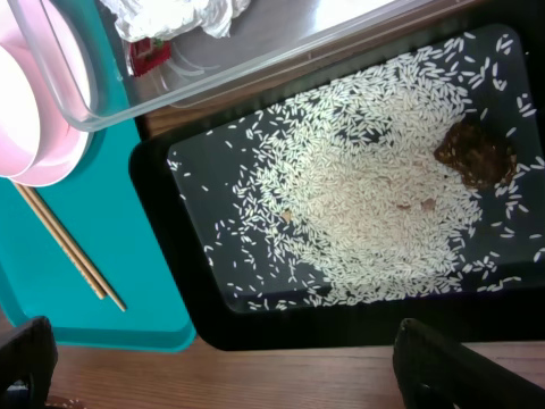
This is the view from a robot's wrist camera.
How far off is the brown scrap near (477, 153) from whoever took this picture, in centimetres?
20.5
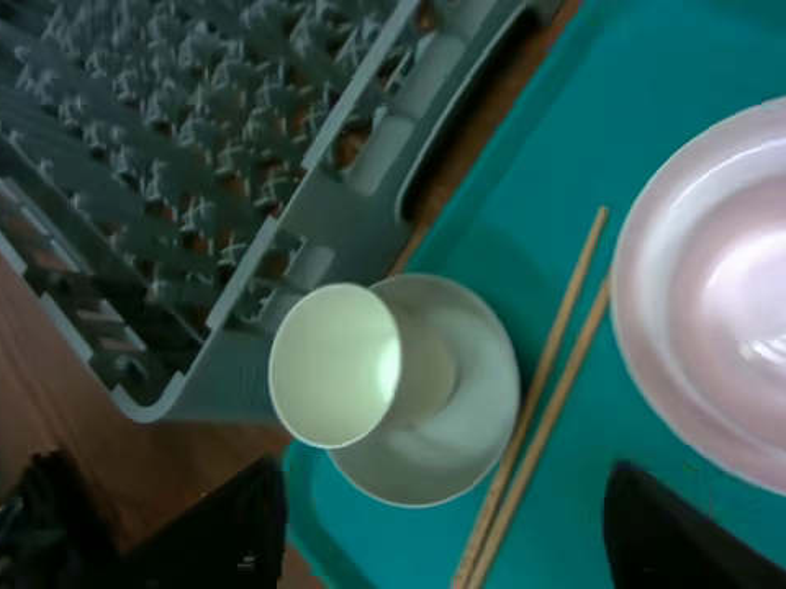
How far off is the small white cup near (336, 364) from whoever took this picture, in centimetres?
25.2
